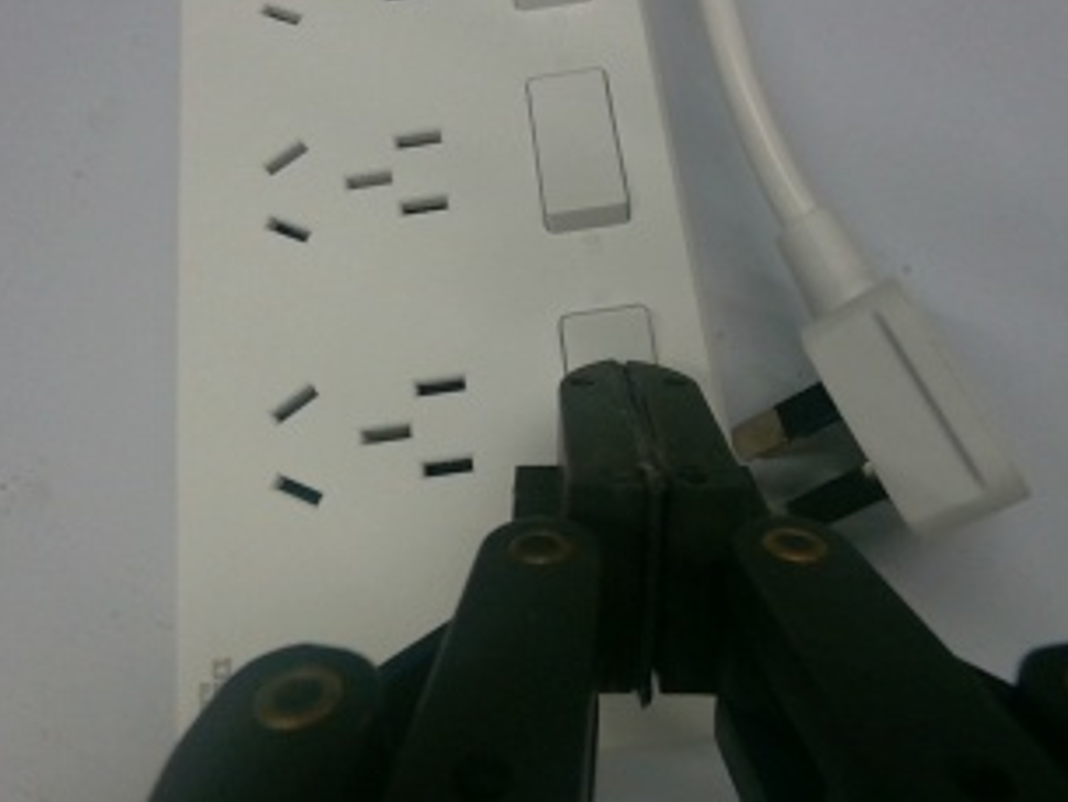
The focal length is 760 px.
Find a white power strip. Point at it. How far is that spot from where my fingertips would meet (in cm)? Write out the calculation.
Where the fingertips would meet: pixel (615, 425), depth ≈ 11.2 cm
White power strip: pixel (435, 250), depth ≈ 12.4 cm
Ahead = object depth − fingertip depth = 12.4 − 11.2 = 1.2 cm
Right of the fingertips ≈ -2.8 cm
Down from the fingertips ≈ -2.8 cm
Total distance = √(ahead² + right² + down²) = √(1.2² + (-2.8)² + (-2.8)²) = 4.1 cm
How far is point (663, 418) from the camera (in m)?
0.09
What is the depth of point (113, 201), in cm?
16.1
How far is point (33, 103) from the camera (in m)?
0.17
